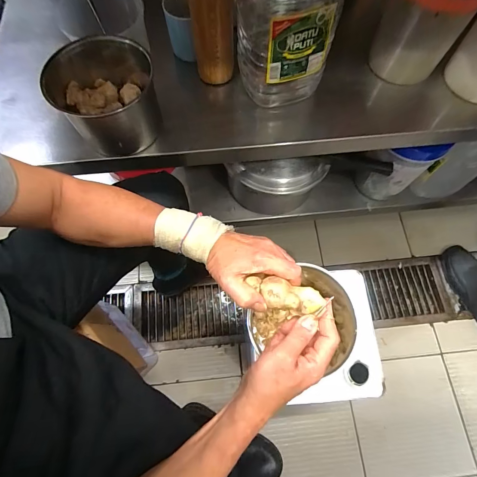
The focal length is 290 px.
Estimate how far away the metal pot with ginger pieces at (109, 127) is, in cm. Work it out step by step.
Opposite edges: (42, 94), (156, 94)
Actual span ≈ 18.7 cm
Span in pixels = 156 - 42 = 114 px
Depth = focal length * actual span / span in pixels = 290 * 18.7 / 114 = 47.6 cm
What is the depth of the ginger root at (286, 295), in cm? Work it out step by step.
Opposite edges: (245, 279), (327, 302)
Actual span ≈ 10.8 cm
Span in pixels = sqrt((327 - 245)^2 + (302 - 279)^2) = 85 px
Depth = focal length * actual span / span in pixels = 290 * 10.8 / 85 = 36.8 cm
